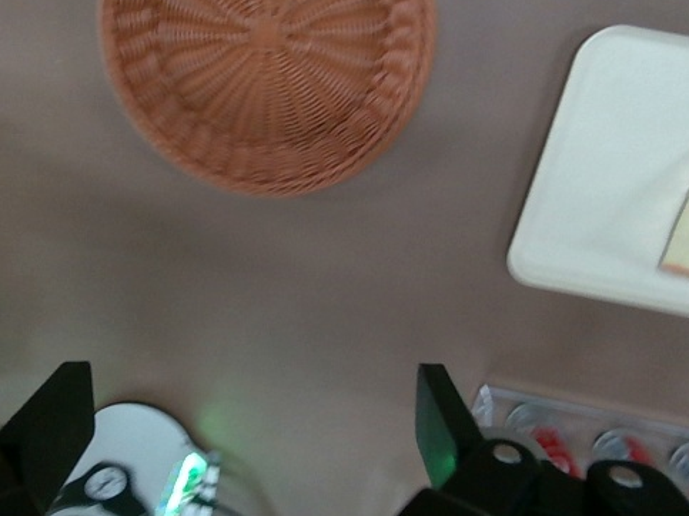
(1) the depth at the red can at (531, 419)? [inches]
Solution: 24.9
